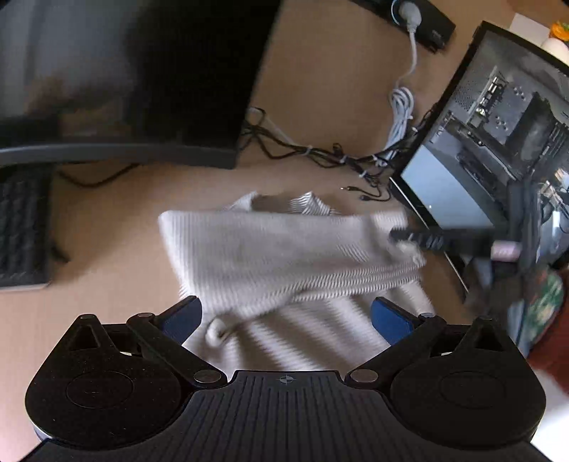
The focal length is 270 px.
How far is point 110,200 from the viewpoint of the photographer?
26.8 cm

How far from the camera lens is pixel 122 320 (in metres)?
0.194

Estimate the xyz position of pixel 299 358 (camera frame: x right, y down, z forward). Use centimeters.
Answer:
(1.4, 10.4, 20.6)

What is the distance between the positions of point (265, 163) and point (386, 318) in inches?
13.58

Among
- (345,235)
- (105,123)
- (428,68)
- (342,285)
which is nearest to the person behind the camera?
(105,123)

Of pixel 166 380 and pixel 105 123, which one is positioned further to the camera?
pixel 105 123

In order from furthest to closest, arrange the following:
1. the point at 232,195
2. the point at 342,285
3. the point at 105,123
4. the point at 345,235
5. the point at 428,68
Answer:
the point at 428,68 > the point at 232,195 > the point at 345,235 > the point at 342,285 > the point at 105,123

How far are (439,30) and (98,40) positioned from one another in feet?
1.694

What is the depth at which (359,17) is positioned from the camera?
0.299 metres

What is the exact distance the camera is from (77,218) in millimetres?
234

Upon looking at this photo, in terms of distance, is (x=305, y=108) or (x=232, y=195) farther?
(x=305, y=108)

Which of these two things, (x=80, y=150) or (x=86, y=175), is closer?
(x=80, y=150)

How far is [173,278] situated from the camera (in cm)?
24.0

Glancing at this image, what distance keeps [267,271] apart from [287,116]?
287 millimetres

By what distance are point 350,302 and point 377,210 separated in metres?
0.241

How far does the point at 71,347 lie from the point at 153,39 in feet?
0.614

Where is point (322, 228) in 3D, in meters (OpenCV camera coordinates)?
(0.044, -0.005, 0.296)

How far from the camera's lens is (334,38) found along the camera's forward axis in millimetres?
325

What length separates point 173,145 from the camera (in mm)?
200

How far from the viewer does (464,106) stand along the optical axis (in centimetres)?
35.2

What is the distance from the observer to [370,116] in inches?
18.18

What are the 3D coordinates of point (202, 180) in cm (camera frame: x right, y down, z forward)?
(-10.7, -7.0, 34.3)

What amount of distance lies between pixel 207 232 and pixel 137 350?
16.5cm
